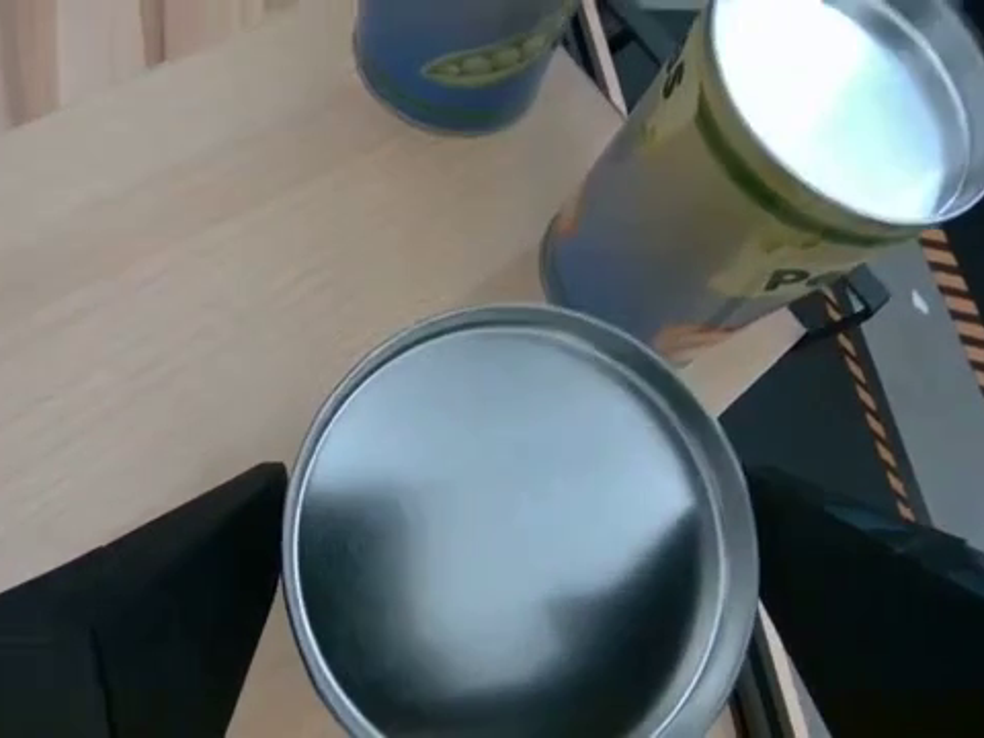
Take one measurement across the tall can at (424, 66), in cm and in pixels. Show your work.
Real size ≈ 6.1 cm
Edges: (359, 66), (546, 66)
Apparent size = 546 − 359 = 187 px
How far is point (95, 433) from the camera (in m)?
0.174
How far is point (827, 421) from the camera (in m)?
1.422
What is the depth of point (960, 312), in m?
1.585
